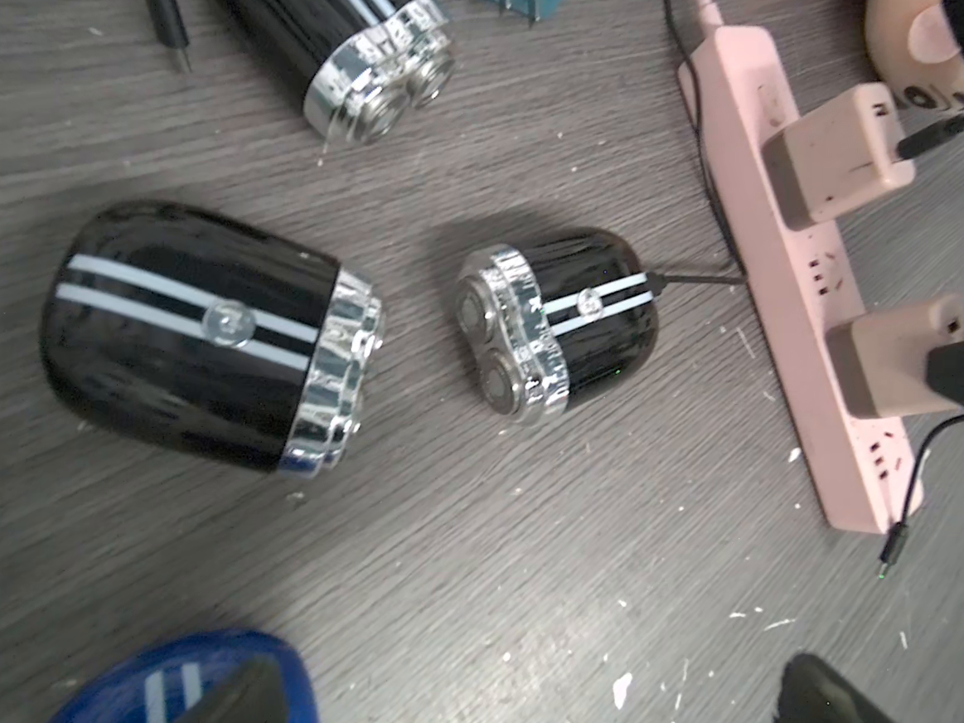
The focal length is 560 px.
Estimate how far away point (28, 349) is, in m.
0.13
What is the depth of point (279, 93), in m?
0.17
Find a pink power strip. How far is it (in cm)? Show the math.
Position in the image: (801, 280)
Edges: (717, 29), (884, 531)
Size in the image = √((884 - 717)² + (531 - 29)²) = 529 px
Physical size ≈ 22.8 cm
Distance = focal length × physical size / size in the image = 560 × 22.8 / 529 = 24.1 cm
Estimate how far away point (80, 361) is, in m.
0.11
